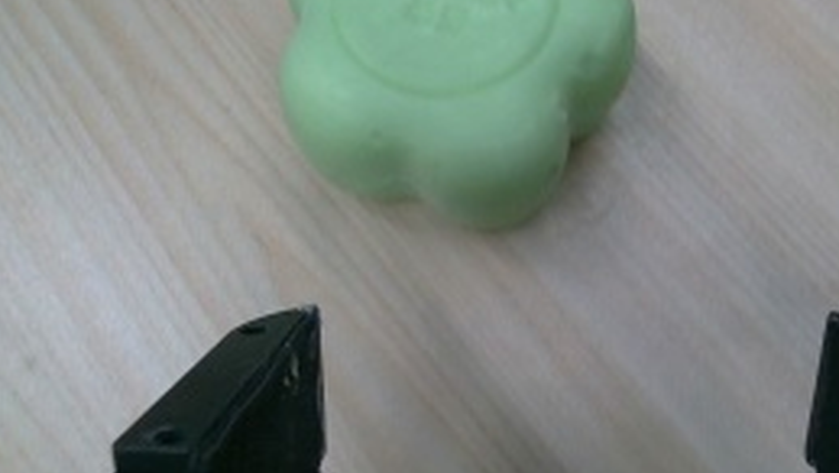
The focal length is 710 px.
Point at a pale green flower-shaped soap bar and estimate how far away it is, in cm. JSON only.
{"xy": [458, 59], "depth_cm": 11.4}
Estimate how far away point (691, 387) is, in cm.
13.8
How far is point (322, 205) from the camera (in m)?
0.15
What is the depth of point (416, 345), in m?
0.14
